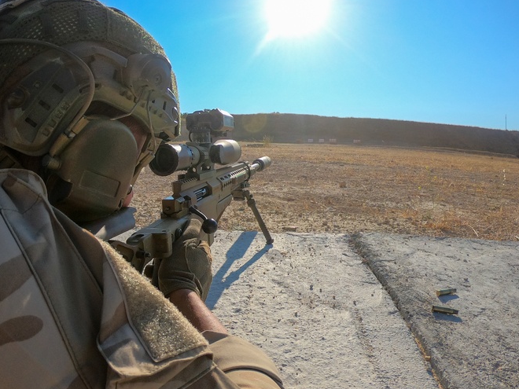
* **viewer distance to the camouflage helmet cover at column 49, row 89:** 54.9 centimetres
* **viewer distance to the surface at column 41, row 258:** 39.4 centimetres
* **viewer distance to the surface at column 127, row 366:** 37.5 centimetres
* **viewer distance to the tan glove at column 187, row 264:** 76.9 centimetres
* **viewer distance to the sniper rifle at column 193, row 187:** 108.6 centimetres
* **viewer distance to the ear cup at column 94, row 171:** 59.2 centimetres
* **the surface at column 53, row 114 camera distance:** 55.0 centimetres
